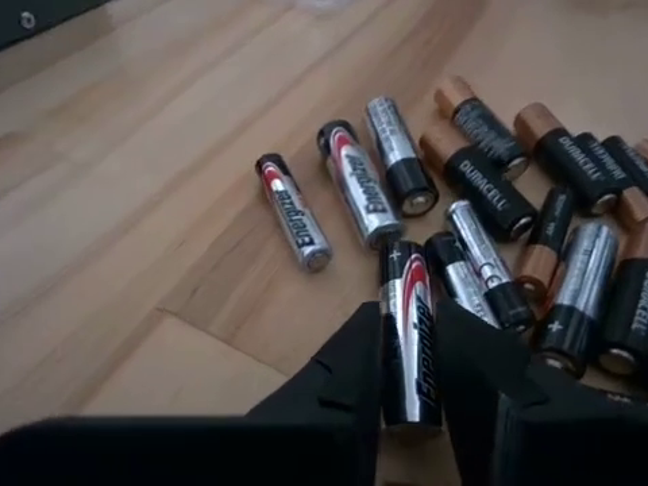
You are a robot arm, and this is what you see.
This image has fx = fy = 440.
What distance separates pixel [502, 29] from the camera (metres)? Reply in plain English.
It's 0.221 m away.

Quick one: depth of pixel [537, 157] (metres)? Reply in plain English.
It's about 0.154 m away.

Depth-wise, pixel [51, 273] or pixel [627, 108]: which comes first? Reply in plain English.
Pretty sure it's pixel [51, 273].

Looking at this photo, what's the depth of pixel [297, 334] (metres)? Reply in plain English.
0.112 m.

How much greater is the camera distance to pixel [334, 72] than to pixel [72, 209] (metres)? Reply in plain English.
0.053 m farther.

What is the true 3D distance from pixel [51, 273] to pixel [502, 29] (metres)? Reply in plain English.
Around 0.228 m, point to point.

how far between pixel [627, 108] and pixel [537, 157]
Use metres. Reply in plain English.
The distance is about 0.067 m.

